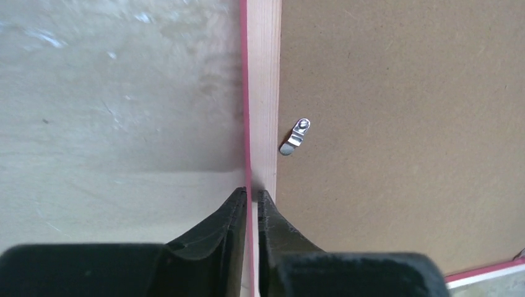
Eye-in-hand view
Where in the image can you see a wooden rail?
(262, 93)
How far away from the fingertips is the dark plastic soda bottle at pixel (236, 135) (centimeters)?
Can't see any dark plastic soda bottle.
